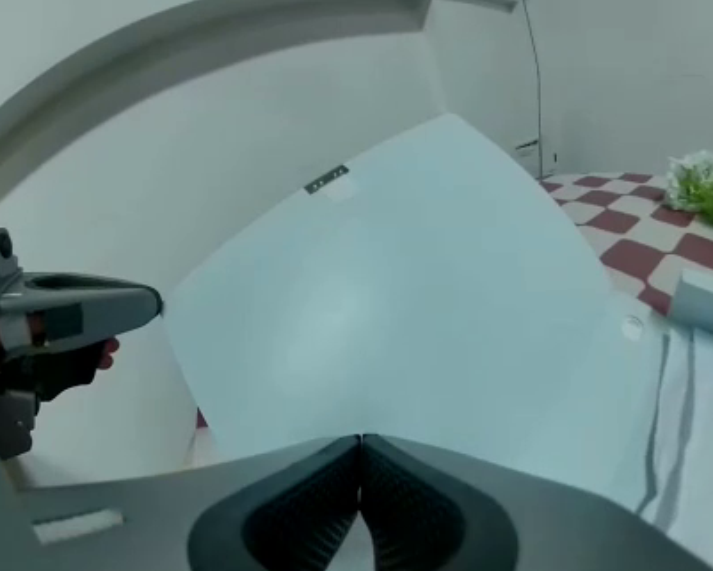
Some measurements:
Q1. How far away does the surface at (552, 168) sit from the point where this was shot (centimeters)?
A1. about 126.0 centimeters

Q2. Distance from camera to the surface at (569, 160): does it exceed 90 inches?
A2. no

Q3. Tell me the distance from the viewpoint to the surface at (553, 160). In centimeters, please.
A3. about 124.6 centimeters

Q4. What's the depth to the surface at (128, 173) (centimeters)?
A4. about 62.3 centimeters

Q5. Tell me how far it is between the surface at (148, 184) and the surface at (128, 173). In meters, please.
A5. about 0.068 meters

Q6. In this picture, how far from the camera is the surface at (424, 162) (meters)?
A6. about 0.207 meters

